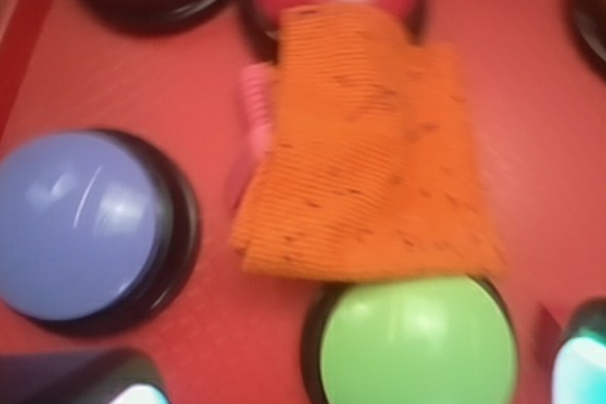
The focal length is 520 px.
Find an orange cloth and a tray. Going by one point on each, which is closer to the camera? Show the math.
Orange cloth: pixel (362, 191), depth: about 17.9 cm
Tray: pixel (567, 140), depth: about 23.5 cm
Depths: 17.9 < 23.5
Closer to the camera: orange cloth
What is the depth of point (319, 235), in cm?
17.3
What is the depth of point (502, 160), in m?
0.23
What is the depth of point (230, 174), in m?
0.22
